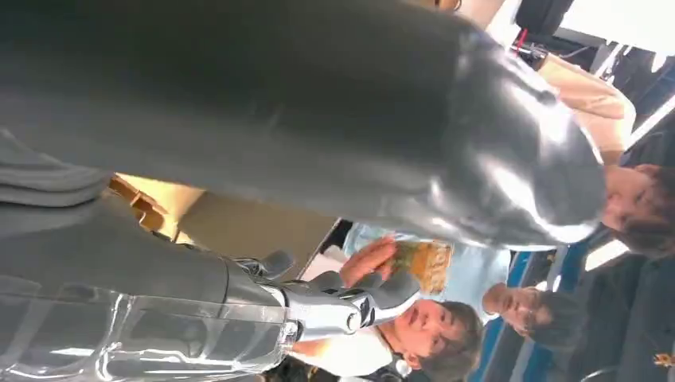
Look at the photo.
**Question:** Estimate how far from the lens pixel (x=276, y=243) is. (in inches) Roughly is fine. Leave out the unit.
**Answer:** 17

